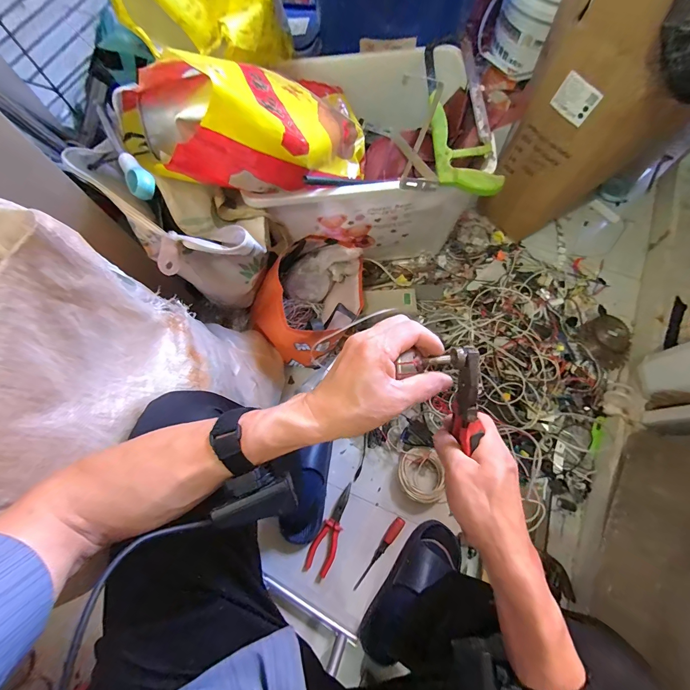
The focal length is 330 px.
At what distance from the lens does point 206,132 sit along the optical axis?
45.6 centimetres

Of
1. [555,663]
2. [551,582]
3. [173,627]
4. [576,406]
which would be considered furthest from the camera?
[576,406]

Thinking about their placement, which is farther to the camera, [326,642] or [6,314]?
[326,642]

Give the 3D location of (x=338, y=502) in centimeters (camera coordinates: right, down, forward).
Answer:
(-1.6, 35.6, 74.8)

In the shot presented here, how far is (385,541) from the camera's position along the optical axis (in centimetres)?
72.1

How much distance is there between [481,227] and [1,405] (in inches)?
41.03

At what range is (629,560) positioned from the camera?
0.557m

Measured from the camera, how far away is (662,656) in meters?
0.454

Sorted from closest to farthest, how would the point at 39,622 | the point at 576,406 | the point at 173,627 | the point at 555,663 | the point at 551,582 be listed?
the point at 39,622 < the point at 555,663 < the point at 173,627 < the point at 551,582 < the point at 576,406

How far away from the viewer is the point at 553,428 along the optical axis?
758mm

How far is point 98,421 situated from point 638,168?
151.4cm

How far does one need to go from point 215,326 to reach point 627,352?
1.002 metres

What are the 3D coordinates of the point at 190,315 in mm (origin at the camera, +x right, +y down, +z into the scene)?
(-232, -44, 496)

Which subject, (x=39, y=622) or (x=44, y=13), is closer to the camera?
(x=39, y=622)

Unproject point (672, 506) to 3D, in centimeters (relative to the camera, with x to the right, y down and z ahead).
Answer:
(52.8, 26.1, 53.3)

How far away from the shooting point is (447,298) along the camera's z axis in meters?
0.882

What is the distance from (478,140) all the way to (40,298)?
747mm

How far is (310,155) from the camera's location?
57.5 centimetres

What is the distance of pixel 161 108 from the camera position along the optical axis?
535 millimetres

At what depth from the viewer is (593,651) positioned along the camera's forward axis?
0.330 meters

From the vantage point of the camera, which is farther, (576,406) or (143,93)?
(576,406)

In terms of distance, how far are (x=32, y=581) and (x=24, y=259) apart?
0.746 feet

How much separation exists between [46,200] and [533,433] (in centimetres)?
112.8
